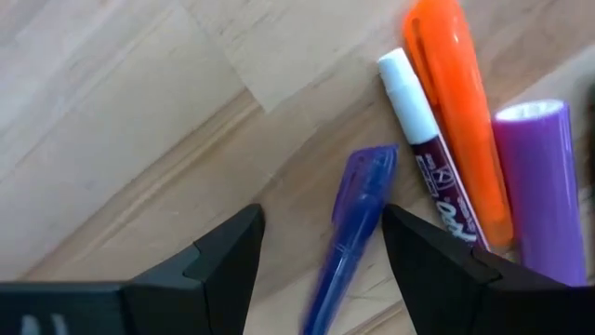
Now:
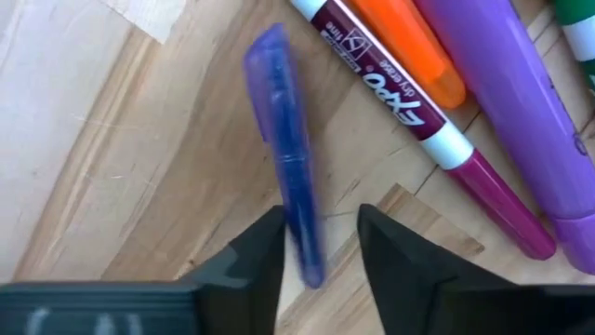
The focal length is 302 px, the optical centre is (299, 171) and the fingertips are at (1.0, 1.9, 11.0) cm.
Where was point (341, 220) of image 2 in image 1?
[367, 303]
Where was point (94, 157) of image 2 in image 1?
[159, 189]
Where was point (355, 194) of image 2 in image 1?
[387, 286]
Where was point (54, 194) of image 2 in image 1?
[103, 210]
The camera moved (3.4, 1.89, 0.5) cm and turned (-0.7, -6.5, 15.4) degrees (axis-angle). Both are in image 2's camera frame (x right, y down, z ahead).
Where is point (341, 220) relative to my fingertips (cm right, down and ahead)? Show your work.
Same point in image 1: (367, 303)
Lens distortion: small
Corrected for the turn = (367, 303) rotated by (0.7, 6.5, -15.4) degrees = (437, 276)
Shift in x = 437 - 341 = 96 px
Pixels from centre = 437 - 299 = 138 px
Depth = (focal length × move right - pixels from centre × move ahead) / shift = (302 × 3.4 - 138 × 0.5) / 96 = (1026.8 - 69) / 96 = 957.8 / 96 = 10.0 cm
Right of the camera = (x - centre x) × depth / focal length = (341 - 299) × 10.0 / 302 = 1.4 cm
Down from the camera = (y - centre y) × depth / focal length = (220 - 171) × 10.0 / 302 = 1.6 cm
Offset = (right, down, depth) - fingertips = (1.4, 1.6, 10.0) - (1.0, 1.9, 11.0) = (0.4, -0.3, -1.0) cm
Between the fingers? yes
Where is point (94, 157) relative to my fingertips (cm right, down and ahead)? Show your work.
Same point in image 1: (159, 189)
Lens distortion: small
Corrected for the turn = (159, 189) rotated by (0.7, 6.5, -15.4) degrees = (207, 215)
Shift in x = 207 - 94 = 113 px
Pixels from centre = 207 - 299 = -92 px
Depth = (focal length × move right - pixels from centre × move ahead) / shift = (302 × 3.4 - (-92) × 0.5) / 113 = (1026.8 - (-46)) / 113 = 1072.8 / 113 = 9.5 cm
Right of the camera = (x - centre x) × depth / focal length = (94 - 299) × 9.5 / 302 = -6.4 cm
Down from the camera = (y - centre y) × depth / focal length = (157 - 171) × 9.5 / 302 = -0.4 cm
Offset = (right, down, depth) - fingertips = (-6.4, -0.4, 9.5) - (1.0, 1.9, 11.0) = (-7.4, -2.3, -1.5) cm
Between the fingers? no
